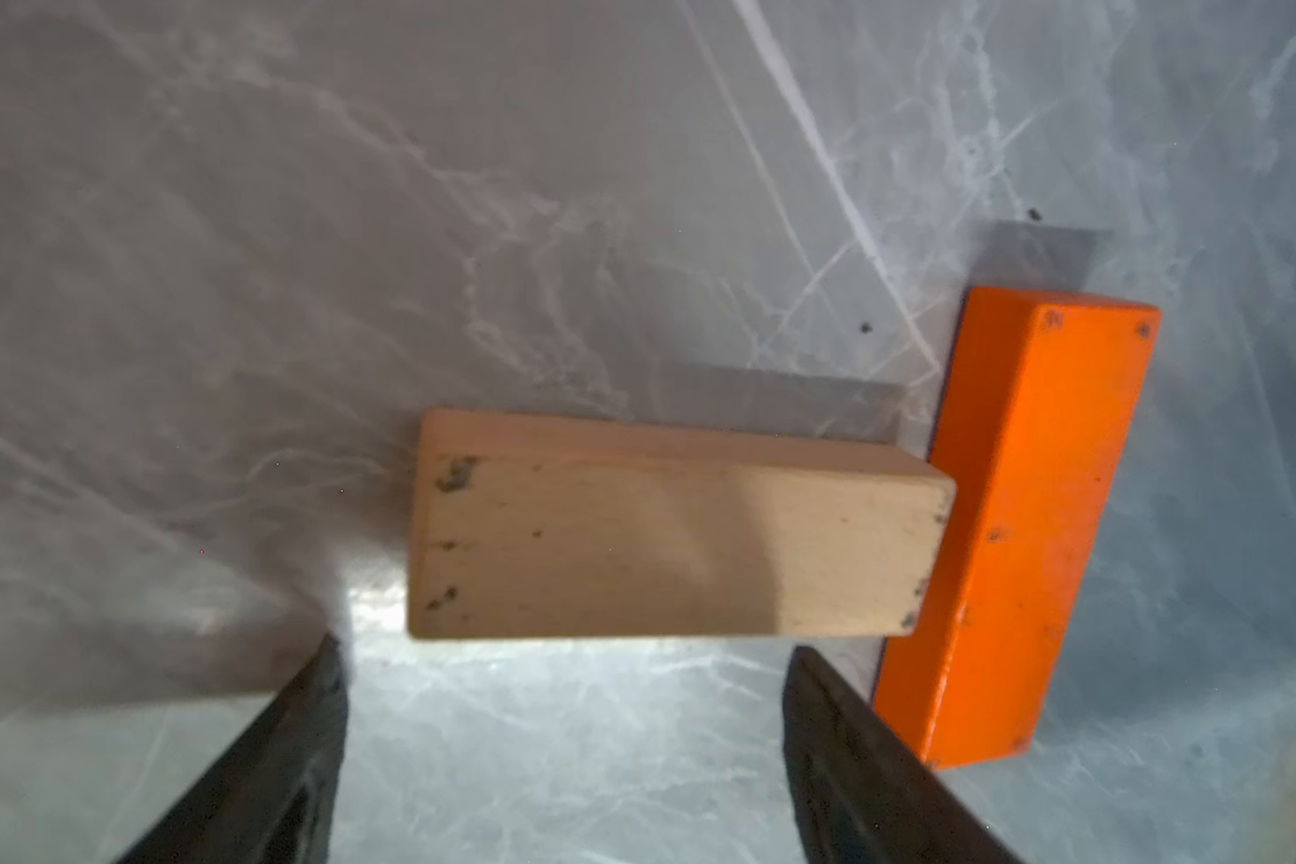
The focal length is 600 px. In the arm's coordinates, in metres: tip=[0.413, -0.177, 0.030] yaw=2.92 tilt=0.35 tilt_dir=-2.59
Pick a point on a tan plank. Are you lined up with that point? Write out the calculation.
Tan plank: pixel (667, 550)
Going straight down, the gripper lands at: (553, 630)
Offset right in the picture ≈ 0.015 m
Offset up in the picture ≈ 0.021 m
Picture right, in the arm's axes = (cos(yaw), sin(yaw)) = (cos(2.92), sin(2.92)) = (-0.976, 0.220)
Picture up, in the arm's axes = (-sin(yaw), cos(yaw)) = (-0.220, -0.976)
Move = offset right × picture right + offset up × picture up = 0.015 × (-0.976, 0.220) + 0.021 × (-0.220, -0.976) = (-0.019, -0.017) m
New position = tip + move = (0.413, -0.177) + (-0.019, -0.017) = (0.394, -0.194) m
Length of the move = √((-0.019)² + (-0.017)²) = 0.025 m
Lined up (within 0.02 m)? 0.025 ≥ 0.02, so no
